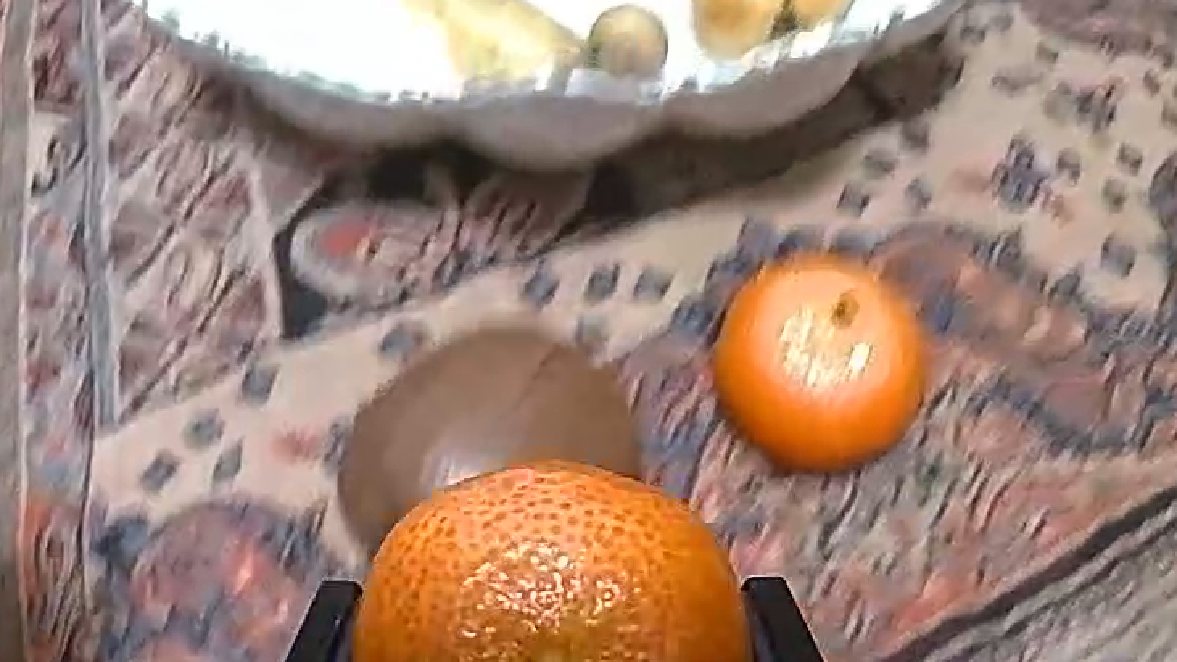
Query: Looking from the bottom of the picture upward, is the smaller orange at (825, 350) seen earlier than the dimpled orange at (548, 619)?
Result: No.
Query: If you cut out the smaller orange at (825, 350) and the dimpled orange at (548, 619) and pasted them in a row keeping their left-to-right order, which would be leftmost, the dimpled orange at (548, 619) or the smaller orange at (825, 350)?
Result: The dimpled orange.
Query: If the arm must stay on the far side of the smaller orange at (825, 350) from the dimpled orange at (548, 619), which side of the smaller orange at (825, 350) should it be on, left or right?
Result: Right.
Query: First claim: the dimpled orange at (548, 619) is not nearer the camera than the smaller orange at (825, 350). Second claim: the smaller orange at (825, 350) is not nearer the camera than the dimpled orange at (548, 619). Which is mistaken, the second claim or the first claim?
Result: The first claim.
